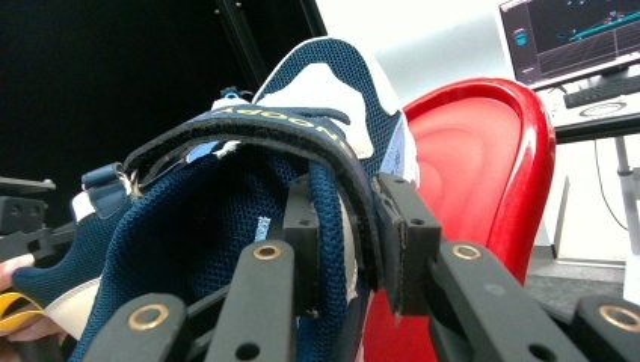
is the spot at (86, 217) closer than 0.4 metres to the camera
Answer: yes
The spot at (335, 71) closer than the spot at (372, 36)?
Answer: yes
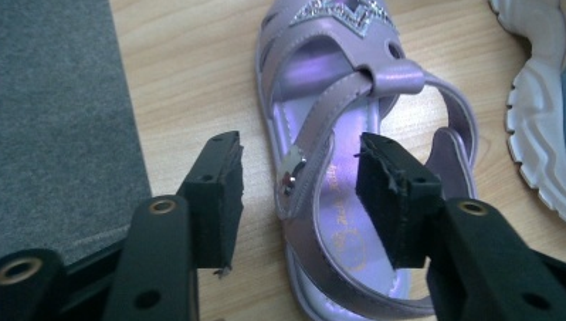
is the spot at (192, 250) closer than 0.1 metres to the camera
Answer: yes
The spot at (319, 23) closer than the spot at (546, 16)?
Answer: yes
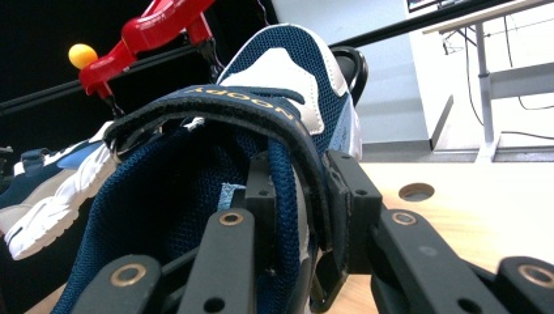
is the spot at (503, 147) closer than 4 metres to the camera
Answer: yes
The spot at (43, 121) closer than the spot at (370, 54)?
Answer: yes
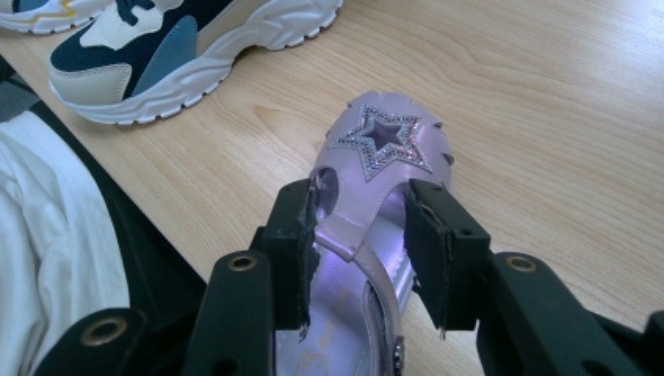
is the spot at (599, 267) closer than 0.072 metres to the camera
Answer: no
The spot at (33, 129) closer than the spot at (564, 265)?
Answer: no
